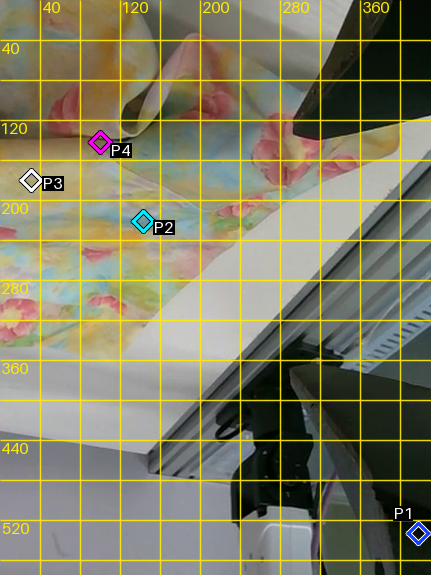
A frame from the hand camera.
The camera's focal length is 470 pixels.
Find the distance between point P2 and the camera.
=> 310 mm
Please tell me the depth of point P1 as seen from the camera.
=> 64 mm
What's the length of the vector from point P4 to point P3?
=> 42 mm
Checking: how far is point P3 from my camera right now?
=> 249 mm
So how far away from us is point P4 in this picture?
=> 242 mm
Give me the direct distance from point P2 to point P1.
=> 268 mm
